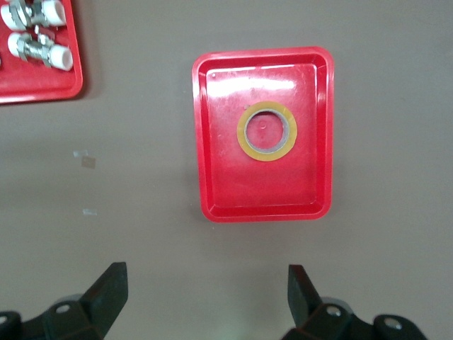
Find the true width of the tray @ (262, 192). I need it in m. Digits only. 0.264
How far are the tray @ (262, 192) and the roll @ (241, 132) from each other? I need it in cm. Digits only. 13.6
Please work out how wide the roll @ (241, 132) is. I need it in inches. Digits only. 4.5
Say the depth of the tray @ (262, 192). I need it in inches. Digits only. 22.8
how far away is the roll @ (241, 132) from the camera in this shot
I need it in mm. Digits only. 534
